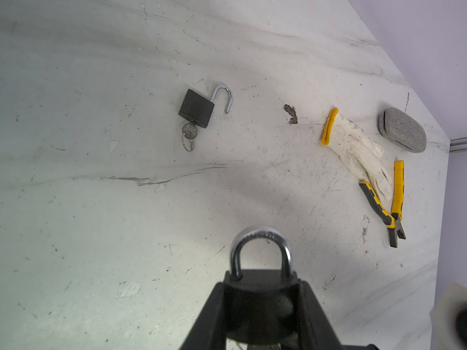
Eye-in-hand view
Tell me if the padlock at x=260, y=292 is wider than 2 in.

no

